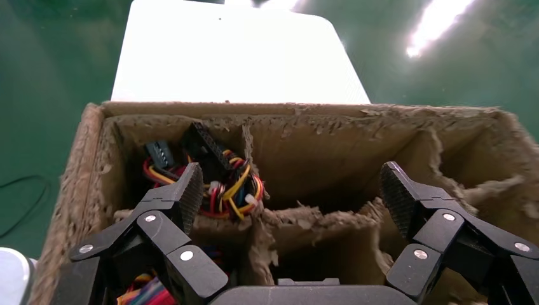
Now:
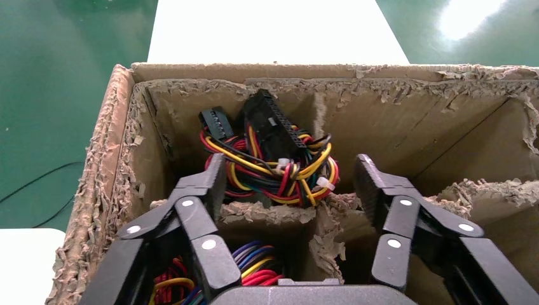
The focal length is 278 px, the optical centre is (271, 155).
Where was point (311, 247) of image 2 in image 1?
[250, 255]
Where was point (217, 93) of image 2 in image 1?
[176, 126]
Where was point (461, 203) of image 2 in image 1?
[371, 216]
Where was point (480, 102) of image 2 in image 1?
[398, 133]
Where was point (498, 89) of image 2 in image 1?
[410, 123]
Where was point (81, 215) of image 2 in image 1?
[57, 233]
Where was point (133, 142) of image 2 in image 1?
[103, 170]
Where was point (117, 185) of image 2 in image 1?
[88, 207]
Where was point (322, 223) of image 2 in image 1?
[258, 236]
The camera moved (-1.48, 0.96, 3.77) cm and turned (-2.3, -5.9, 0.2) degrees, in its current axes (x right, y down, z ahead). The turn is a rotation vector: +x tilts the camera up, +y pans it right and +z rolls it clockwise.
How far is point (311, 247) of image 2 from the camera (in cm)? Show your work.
In image 1: (250, 255)
Lens distortion: small
With the camera's turn undone = (250, 255) rotated by (2.3, 5.9, -0.2) degrees = (279, 242)
Parallax in x = 279 - 311 = -32 px
Pixels from centre = 279 - 271 = 8 px
Depth = (focal length * move right - pixels from centre * move ahead) / parallax = (278 * (-1.48) - 8 * 3.77) / (-32) = (-411.44 - 30.16) / (-32) = -441.6 / (-32) = 13.8 cm
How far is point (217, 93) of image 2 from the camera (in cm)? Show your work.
In image 1: (176, 126)
Lens distortion: small
With the camera's turn undone = (176, 126) rotated by (2.3, 5.9, -0.2) degrees = (206, 116)
Parallax in y = 116 - 93 = 23 px
Pixels from centre = 116 - 155 = -39 px
Depth = (focal length * move down - pixels from centre * move ahead) / parallax = (278 * 0.96 - (-39) * 3.77) / 23 = (266.88 - (-147.03)) / 23 = 413.91 / 23 = 18.0 cm
